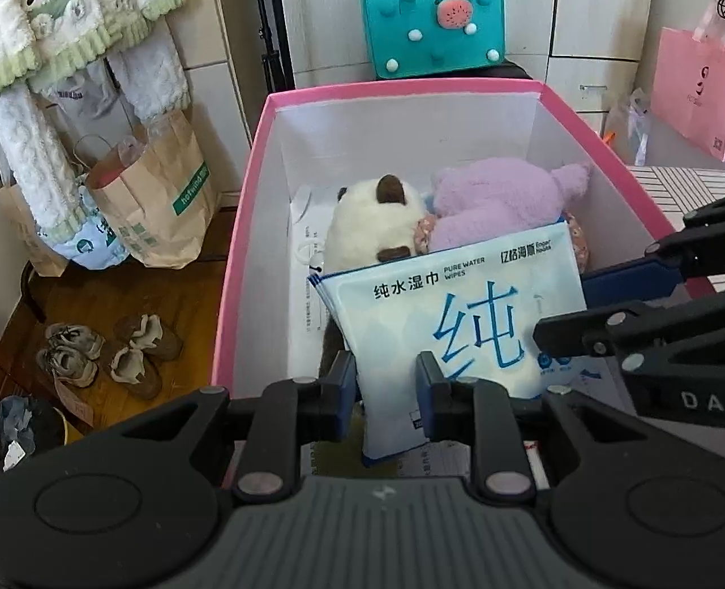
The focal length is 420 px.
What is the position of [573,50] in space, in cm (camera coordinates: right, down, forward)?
(58.8, -67.6, 93.1)

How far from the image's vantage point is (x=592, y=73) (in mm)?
988

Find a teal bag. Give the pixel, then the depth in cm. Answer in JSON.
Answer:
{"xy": [430, 22], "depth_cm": 70.9}

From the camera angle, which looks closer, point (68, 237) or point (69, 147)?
point (68, 237)

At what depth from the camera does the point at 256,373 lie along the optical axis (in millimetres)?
176

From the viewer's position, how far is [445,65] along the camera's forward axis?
79.5cm

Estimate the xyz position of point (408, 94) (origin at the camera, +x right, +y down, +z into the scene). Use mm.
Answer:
(32, -140, 272)

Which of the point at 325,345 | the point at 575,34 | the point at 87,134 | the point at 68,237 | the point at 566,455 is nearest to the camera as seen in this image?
the point at 566,455

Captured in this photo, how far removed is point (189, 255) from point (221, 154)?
0.377 m

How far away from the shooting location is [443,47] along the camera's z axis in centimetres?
75.9

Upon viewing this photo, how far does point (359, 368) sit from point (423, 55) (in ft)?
2.668

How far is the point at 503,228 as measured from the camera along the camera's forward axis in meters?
0.208

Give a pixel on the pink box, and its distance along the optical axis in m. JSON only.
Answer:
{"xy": [244, 231], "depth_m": 0.186}

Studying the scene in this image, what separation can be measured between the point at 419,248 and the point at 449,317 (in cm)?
7.3

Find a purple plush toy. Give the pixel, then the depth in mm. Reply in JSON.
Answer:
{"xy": [498, 197], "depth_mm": 221}

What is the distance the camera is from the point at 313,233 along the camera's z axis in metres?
0.325

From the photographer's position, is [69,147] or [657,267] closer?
[657,267]

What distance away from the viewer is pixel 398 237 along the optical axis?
0.232 m

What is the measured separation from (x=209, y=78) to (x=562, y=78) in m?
1.010

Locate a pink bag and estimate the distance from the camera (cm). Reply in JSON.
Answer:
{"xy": [702, 84], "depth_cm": 65.8}

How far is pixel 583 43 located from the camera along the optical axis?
0.913 metres
